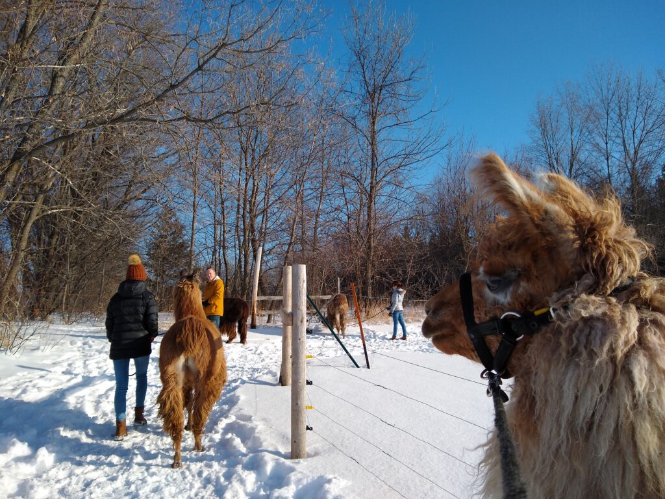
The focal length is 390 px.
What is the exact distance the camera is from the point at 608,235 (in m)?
1.20

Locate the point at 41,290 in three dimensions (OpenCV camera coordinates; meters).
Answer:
(-9.67, 1.37, 13.09)

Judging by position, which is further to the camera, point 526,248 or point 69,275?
point 69,275

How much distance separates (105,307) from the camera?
15656 millimetres

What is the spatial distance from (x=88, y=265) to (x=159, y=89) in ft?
37.3

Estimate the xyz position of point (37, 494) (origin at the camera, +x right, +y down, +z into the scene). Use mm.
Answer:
(-2638, 2191, 3516)

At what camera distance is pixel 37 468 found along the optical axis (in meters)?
4.01

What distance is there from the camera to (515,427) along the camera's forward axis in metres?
1.30

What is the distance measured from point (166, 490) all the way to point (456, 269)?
22.3 meters

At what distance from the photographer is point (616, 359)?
1048 mm

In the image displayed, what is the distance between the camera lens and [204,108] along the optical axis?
836 cm

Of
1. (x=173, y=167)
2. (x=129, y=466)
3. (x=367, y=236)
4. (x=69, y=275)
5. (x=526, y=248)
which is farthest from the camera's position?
(x=367, y=236)

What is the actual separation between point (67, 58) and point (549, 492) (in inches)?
358

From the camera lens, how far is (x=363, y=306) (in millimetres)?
17812

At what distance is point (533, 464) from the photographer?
119 centimetres

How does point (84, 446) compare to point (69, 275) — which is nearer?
point (84, 446)

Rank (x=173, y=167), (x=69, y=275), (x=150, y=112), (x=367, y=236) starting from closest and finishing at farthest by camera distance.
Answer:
(x=150, y=112) < (x=173, y=167) < (x=69, y=275) < (x=367, y=236)

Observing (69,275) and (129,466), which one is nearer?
(129,466)

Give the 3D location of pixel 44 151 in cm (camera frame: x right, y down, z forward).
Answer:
(-526, -178, 718)

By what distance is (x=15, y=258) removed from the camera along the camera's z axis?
9.47 meters

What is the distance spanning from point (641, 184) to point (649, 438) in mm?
23625

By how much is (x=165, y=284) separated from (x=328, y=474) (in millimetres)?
19871

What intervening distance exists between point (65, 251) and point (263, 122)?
1082cm
